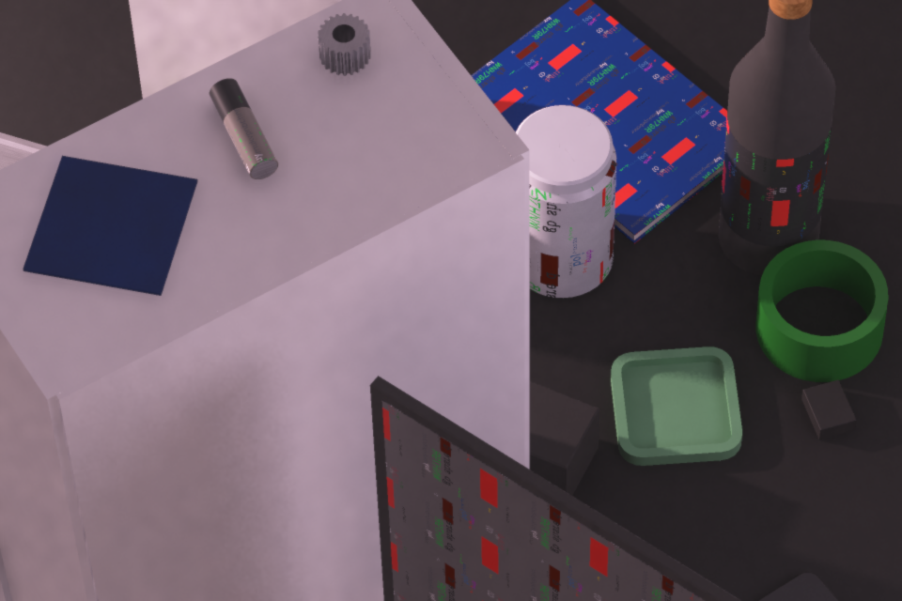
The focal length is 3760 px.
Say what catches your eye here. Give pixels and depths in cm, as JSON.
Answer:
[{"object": "book", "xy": [629, 99], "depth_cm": 290.7}, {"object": "tile", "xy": [111, 225], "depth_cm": 218.8}]

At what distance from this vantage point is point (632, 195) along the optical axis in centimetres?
285.6

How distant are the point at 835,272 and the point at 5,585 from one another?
26.49 inches

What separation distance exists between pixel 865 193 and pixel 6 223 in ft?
2.913

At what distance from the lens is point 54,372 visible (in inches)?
84.06

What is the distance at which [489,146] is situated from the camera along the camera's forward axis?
7.277 ft

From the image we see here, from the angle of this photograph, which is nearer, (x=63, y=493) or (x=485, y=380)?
(x=63, y=493)

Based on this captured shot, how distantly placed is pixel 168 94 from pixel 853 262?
717 millimetres

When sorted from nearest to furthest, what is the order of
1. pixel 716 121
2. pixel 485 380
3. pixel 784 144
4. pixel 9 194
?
pixel 9 194 < pixel 485 380 < pixel 784 144 < pixel 716 121

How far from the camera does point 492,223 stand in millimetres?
2246

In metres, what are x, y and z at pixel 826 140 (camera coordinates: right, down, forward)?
(0.271, -0.116, 2.715)

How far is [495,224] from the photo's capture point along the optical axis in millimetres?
2250

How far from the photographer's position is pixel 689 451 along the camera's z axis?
2.730 meters

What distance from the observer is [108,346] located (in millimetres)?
2144

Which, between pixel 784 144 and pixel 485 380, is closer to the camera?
pixel 485 380

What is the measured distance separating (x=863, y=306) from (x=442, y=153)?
0.675m

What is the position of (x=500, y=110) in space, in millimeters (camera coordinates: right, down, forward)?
(38, -147, 2903)

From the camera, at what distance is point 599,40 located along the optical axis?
293.9 centimetres
